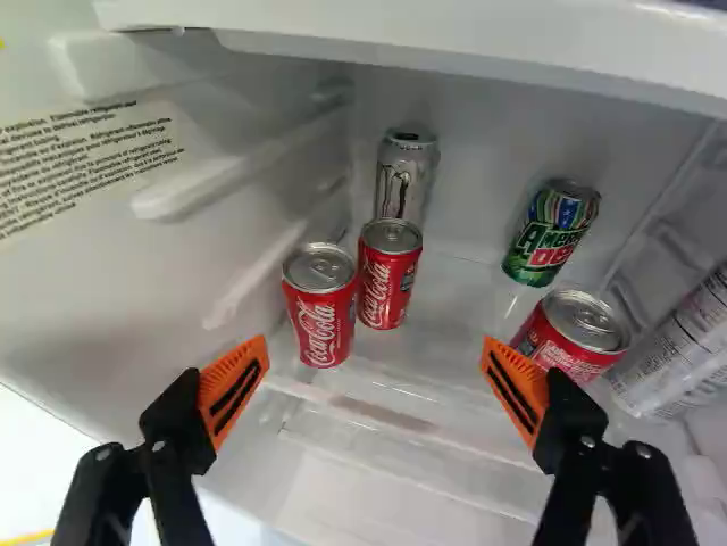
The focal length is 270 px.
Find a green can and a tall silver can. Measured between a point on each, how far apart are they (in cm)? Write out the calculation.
Green can: pixel (563, 207), depth ≈ 28.0 cm
Tall silver can: pixel (407, 148), depth ≈ 26.6 cm
Difference in the image plane ≈ 17.4 cm
Depth difference = 28.0 − 26.6 = 1.4 cm
Straight-line distance = √(difference in the image plane² + depth difference²) = √(17.4² + 1.4²) = 17.5 cm
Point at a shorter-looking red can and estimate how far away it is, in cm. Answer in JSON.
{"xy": [574, 332], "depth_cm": 17.3}
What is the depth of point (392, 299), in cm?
25.9
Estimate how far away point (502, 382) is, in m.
0.153
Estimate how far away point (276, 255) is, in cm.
23.9
